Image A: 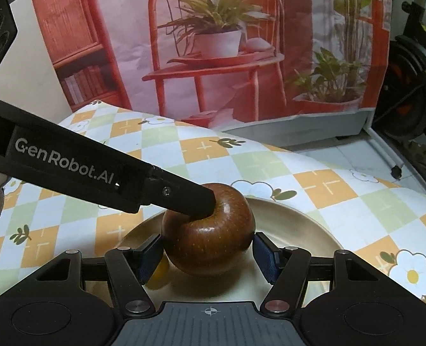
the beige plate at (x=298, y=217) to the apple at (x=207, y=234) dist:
90 millimetres
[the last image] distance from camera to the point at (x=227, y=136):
340 millimetres
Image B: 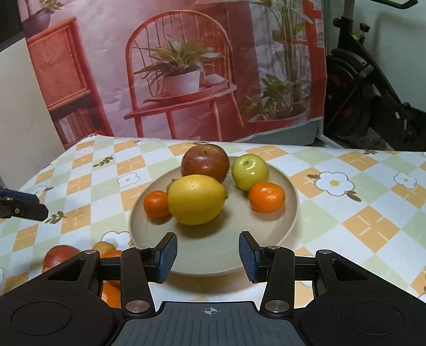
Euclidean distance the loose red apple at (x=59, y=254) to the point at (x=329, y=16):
1396 millimetres
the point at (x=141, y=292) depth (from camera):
64 millimetres
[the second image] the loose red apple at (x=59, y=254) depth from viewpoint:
187 millimetres
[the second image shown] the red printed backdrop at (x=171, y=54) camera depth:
790 millimetres
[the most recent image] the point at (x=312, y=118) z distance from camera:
1150 millimetres
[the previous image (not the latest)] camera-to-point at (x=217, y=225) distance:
123 millimetres
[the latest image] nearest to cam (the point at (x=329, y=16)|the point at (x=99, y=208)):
the point at (x=99, y=208)
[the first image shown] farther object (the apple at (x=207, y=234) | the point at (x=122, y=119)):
the point at (x=122, y=119)
